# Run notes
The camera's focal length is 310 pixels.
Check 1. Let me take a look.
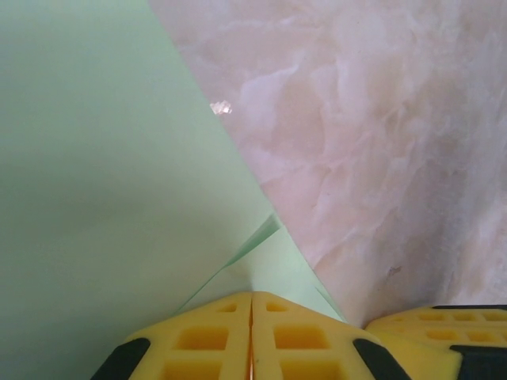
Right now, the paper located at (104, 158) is 60 millimetres from the gripper tips.
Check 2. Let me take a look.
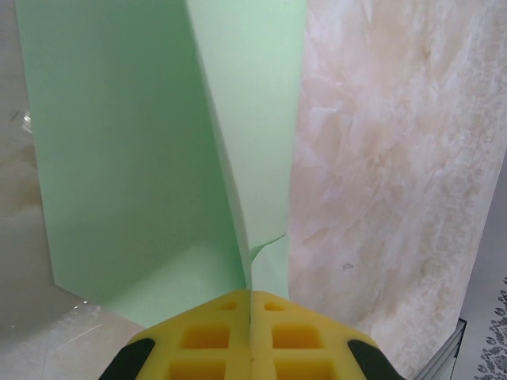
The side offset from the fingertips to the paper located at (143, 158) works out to 32 millimetres to the left.
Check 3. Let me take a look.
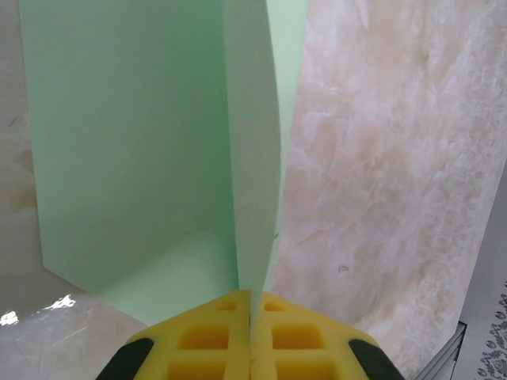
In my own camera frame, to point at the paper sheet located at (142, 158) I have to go up.
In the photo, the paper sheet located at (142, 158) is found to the left of the gripper.
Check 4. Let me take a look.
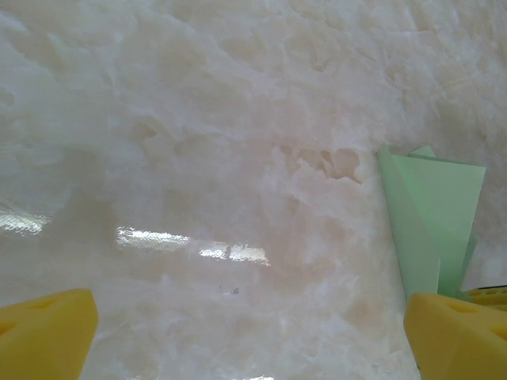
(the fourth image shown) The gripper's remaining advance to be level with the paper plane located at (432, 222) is 140 millimetres.
